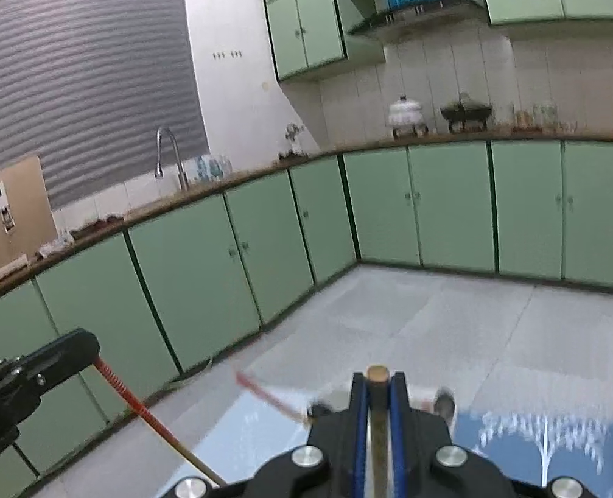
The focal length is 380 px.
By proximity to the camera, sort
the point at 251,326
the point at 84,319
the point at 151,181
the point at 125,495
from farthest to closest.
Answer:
1. the point at 151,181
2. the point at 251,326
3. the point at 84,319
4. the point at 125,495

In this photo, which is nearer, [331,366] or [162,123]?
[331,366]

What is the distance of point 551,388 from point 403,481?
129.2cm

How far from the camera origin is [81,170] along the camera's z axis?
1708mm

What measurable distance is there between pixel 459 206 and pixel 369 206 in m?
0.591

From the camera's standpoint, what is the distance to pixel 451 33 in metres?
1.973

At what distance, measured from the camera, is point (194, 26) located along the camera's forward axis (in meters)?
2.048

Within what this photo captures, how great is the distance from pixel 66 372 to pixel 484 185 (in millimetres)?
1875

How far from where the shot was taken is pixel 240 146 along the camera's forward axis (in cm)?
240.3

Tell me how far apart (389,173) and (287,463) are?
2110 mm

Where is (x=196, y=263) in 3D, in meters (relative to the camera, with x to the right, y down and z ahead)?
(-0.498, 0.054, 1.633)

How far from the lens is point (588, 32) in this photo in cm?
128.7

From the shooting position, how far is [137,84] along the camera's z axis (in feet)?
6.129

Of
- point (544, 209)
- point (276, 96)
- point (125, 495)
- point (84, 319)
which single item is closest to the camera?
point (125, 495)

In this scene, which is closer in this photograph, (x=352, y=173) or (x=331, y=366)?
(x=331, y=366)

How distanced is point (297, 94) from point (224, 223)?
1.482 metres

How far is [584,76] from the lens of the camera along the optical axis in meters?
1.501

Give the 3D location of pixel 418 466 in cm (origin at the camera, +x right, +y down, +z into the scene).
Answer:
(2.3, 4.8, 6.9)

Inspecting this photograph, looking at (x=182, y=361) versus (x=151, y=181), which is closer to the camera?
(x=182, y=361)

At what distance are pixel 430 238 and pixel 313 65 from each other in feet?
4.512

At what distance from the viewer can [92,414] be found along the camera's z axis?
1294mm

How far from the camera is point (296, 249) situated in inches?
80.76

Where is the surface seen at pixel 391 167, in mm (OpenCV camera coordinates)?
(466, -472, 2051)
